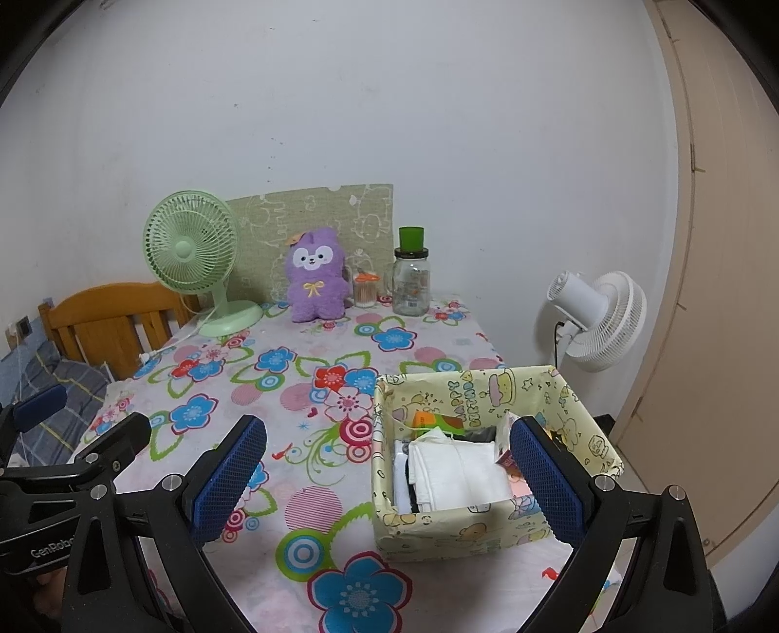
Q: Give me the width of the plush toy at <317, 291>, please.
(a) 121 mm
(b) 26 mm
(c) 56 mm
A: a
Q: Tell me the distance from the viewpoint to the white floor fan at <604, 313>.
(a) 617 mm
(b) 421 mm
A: a
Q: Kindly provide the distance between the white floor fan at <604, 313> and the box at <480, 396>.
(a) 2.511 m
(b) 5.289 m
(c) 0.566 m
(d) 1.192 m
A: c
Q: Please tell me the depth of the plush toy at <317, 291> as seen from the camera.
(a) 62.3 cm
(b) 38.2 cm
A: a
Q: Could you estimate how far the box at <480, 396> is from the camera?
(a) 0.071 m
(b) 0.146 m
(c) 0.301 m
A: c
